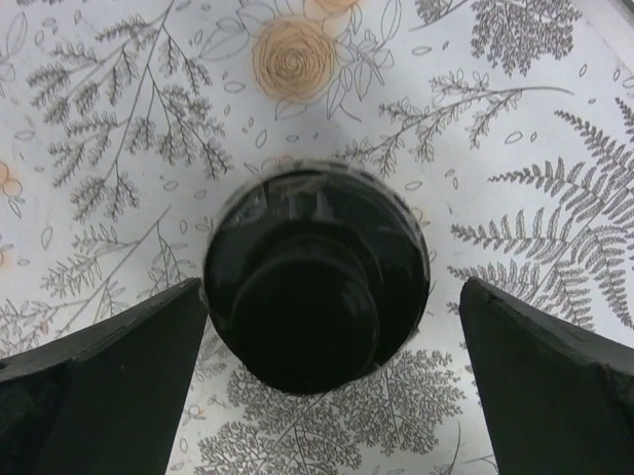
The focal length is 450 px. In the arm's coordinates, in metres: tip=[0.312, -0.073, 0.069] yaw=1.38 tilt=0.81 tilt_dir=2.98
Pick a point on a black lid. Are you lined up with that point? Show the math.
Black lid: pixel (303, 321)
Going straight down, the gripper lands at: (331, 288)
Offset right in the picture ≈ -0.001 m
Offset up in the picture ≈ 0.009 m (measured in the arm's xy plane; from this camera angle, the point appears below the landing spot)
Picture right, in the arm's axes = (cos(yaw), sin(yaw)) = (cos(1.38), sin(1.38)) = (0.190, 0.982)
Picture up, in the arm's axes = (-sin(yaw), cos(yaw)) = (-0.982, 0.190)
Move = offset right × picture right + offset up × picture up = -0.001 × (0.190, 0.982) + 0.009 × (-0.982, 0.190) = (-0.009, 0.001) m
Goal = tip + move = (0.312, -0.073) + (-0.009, 0.001) = (0.303, -0.072) m
Length of the move = √((-0.009)² + 0.001²) = 0.009 m
Lined up (within 0.02 m)? 0.009 < 0.02, so yes
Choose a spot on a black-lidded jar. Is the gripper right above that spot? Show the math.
Black-lidded jar: pixel (315, 269)
Going straight down, the gripper lands at: (331, 288)
Offset right in the picture ≈ 0.002 m
Offset up in the picture ≈ 0.018 m
Picture right, in the arm's axes = (cos(yaw), sin(yaw)) = (cos(1.38), sin(1.38)) = (0.190, 0.982)
Picture up, in the arm's axes = (-sin(yaw), cos(yaw)) = (-0.982, 0.190)
Move = offset right × picture right + offset up × picture up = 0.002 × (0.190, 0.982) + 0.018 × (-0.982, 0.190) = (-0.017, 0.005) m
Goal = tip + move = (0.312, -0.073) + (-0.017, 0.005) = (0.295, -0.068) m
Length of the move = √((-0.017)² + 0.005²) = 0.018 m
Lined up (within 0.02 m)? 0.018 < 0.02, so yes
